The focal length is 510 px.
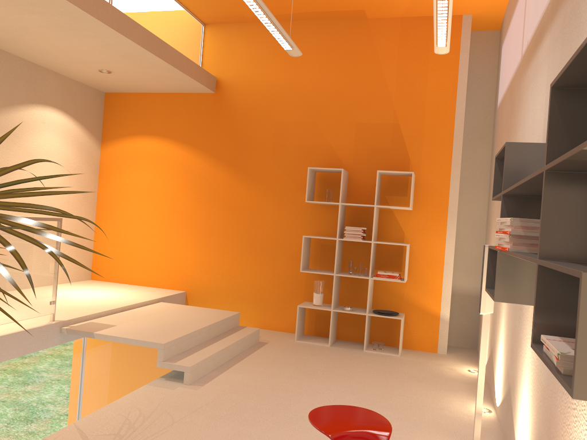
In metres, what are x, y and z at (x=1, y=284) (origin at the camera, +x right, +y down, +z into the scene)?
(-2.20, 0.49, 3.83)

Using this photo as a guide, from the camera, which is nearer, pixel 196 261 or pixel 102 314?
pixel 102 314

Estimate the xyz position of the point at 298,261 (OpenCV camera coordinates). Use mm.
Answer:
(67, 509, 6225)

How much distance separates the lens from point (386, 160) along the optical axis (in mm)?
5959

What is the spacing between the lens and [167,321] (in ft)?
16.4

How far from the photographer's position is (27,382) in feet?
13.7

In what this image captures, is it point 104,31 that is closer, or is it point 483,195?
point 104,31

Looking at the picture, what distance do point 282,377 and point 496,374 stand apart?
1.78m

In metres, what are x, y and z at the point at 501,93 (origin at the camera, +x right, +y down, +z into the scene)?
(2.20, -1.34, 5.39)

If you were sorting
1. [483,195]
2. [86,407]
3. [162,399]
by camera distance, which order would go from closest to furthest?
1. [162,399]
2. [86,407]
3. [483,195]

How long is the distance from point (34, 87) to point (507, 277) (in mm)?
5518

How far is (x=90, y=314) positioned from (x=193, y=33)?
367 cm

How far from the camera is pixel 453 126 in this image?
5765mm

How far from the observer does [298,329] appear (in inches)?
232

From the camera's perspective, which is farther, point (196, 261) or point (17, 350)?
point (196, 261)

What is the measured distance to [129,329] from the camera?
4550 millimetres

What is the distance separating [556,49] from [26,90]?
5355 mm

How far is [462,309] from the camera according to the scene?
617cm

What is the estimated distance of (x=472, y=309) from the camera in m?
6.14

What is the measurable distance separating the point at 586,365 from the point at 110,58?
214 inches

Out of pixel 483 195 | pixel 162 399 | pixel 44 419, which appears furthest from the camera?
pixel 483 195

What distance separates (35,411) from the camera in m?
4.26

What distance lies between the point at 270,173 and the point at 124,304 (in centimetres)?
231
